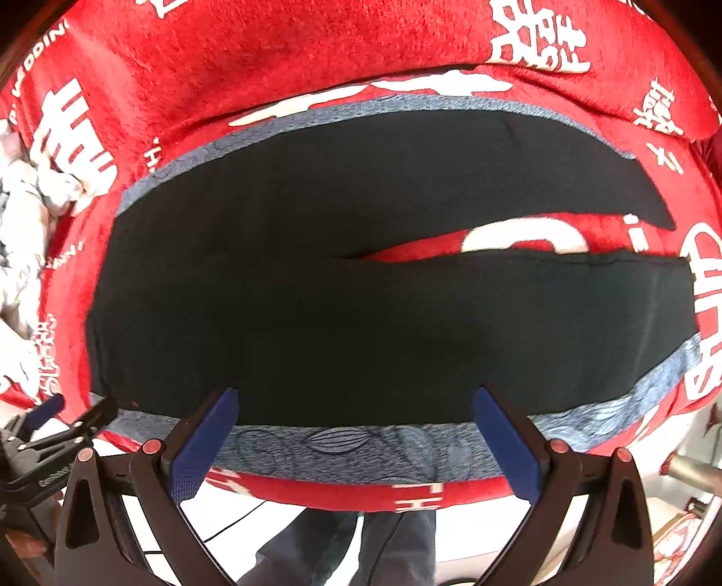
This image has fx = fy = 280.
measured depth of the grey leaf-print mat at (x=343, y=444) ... 18 cm
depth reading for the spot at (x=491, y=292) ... 18 cm
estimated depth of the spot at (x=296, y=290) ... 20 cm
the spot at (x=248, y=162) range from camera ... 24 cm
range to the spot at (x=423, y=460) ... 17 cm
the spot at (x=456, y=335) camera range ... 18 cm
